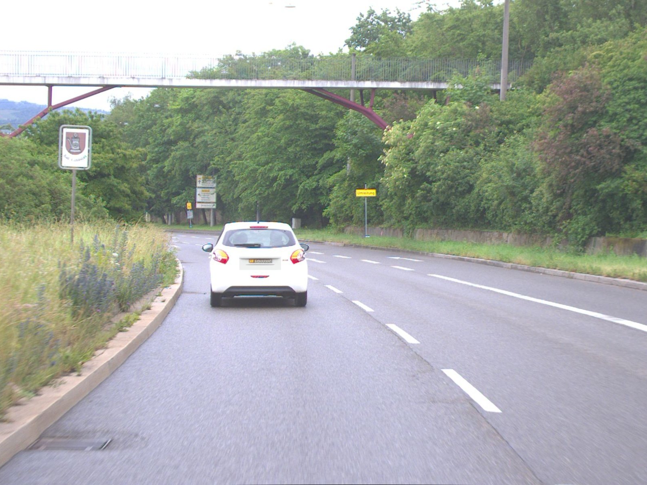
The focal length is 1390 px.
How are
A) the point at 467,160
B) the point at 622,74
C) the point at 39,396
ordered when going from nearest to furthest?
1. the point at 39,396
2. the point at 622,74
3. the point at 467,160

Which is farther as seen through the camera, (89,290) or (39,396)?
(89,290)

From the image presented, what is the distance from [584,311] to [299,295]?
15.9 ft

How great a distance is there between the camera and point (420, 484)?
8.10 metres

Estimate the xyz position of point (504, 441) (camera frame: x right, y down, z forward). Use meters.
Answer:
(1.26, 1.38, 9.66)

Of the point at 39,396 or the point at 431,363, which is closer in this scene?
the point at 39,396

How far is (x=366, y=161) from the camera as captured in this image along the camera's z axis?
79.9 metres

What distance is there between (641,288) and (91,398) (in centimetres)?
2082

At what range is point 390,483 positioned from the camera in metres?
8.14

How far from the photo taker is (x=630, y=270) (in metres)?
32.1

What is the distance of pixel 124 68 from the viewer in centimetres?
6685

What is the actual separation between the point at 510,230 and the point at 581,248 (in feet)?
34.8

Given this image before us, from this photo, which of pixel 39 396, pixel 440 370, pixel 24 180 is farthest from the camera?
pixel 24 180

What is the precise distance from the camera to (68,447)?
9.52 meters

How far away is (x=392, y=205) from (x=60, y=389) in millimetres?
64268

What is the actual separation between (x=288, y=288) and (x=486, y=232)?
111 feet

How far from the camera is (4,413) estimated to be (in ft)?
30.4

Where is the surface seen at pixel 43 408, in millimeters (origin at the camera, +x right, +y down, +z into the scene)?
(-2077, 1217, 10294)

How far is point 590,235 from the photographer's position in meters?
41.9

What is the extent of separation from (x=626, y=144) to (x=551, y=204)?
23.1 ft

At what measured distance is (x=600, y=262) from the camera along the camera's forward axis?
36.2 metres

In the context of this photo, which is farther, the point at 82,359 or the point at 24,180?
the point at 24,180

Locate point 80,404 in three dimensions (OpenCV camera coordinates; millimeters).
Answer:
(-1914, 1267, 10935)
